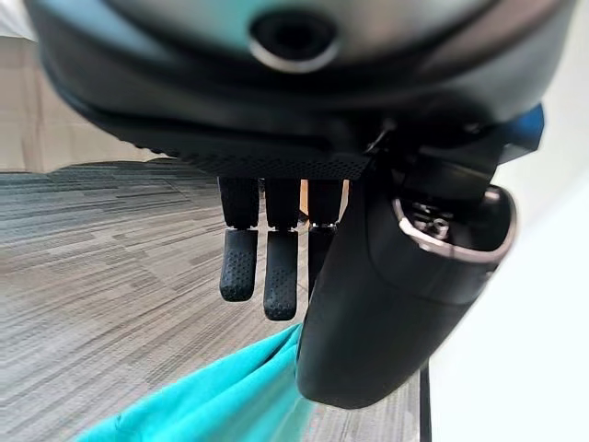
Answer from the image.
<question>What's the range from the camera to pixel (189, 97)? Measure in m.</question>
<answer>0.047</answer>
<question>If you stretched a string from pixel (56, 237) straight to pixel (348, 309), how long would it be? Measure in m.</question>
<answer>0.951</answer>
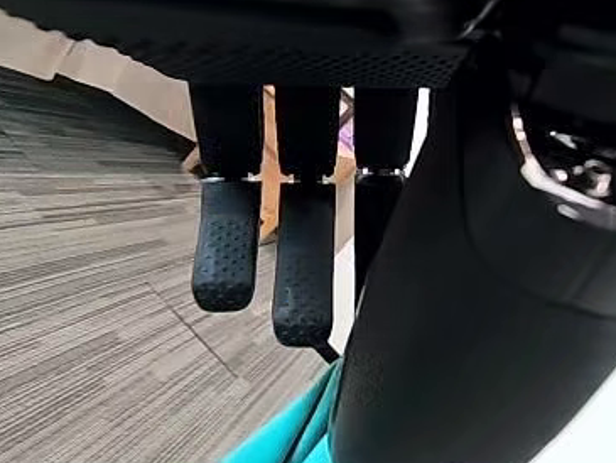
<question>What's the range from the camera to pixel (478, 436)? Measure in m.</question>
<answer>0.070</answer>
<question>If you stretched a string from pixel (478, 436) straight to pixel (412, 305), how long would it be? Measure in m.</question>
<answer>0.021</answer>
